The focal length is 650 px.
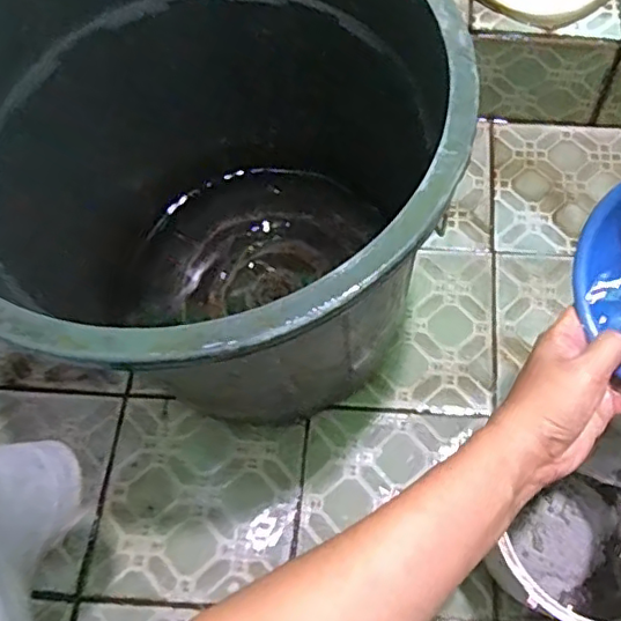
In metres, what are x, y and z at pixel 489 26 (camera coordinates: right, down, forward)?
(0.208, -0.330, 0.721)

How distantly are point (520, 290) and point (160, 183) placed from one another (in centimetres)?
42.8

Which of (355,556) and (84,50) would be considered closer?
(355,556)

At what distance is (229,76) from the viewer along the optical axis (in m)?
0.71

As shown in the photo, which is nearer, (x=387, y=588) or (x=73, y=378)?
(x=387, y=588)

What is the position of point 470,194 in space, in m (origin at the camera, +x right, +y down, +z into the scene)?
(0.204, -0.147, 0.803)

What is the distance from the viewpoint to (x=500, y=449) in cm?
39.3

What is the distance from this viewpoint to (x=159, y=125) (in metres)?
0.70

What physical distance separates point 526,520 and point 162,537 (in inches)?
14.31

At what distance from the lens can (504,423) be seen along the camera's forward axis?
39.9cm

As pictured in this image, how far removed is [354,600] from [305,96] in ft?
1.86

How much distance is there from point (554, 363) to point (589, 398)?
3.3 cm

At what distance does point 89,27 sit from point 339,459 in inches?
18.52

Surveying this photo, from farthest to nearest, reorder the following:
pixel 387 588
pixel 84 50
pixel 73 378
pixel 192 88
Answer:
pixel 73 378 → pixel 192 88 → pixel 84 50 → pixel 387 588

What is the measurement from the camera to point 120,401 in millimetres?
754

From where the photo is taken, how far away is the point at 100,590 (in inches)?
27.02

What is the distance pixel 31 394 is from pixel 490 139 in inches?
24.79

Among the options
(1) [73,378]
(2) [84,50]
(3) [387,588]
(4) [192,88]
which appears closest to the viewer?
(3) [387,588]

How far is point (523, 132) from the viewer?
0.83 metres

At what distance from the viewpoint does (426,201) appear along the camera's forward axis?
37.8cm

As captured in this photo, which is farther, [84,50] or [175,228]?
[175,228]

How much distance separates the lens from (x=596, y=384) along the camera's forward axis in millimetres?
392

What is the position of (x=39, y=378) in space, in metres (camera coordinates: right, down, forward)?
(-0.295, 0.074, 0.782)
